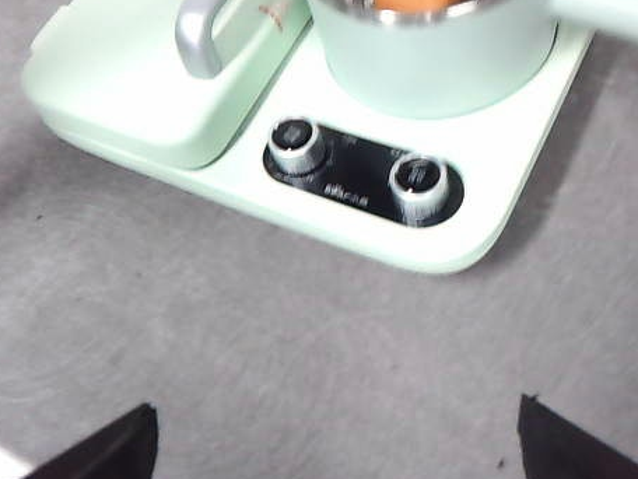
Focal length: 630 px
In this image, the depth of the steamer at <438, 55> is roughly 0.351 m.
The camera sees pixel <389, 289> at a depth of 0.412 m.
Pixel <223, 60> sits 0.410 m from the camera.
From the viewpoint of this photo, pixel <225, 359> is 0.414 m away.
